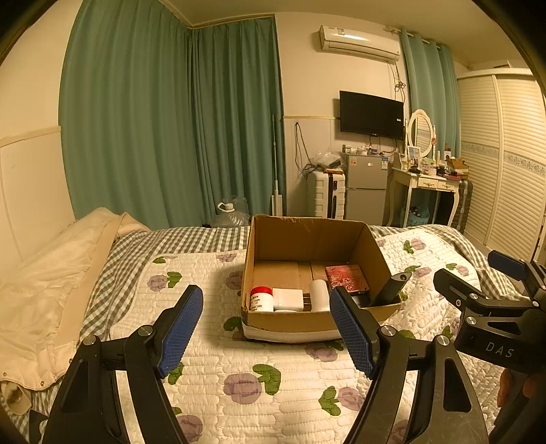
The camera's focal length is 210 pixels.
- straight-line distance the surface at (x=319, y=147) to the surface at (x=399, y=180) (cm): 83
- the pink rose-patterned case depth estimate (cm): Not in view
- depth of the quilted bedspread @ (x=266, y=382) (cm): 20
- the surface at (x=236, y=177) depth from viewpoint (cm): 206
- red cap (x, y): (x=261, y=290)
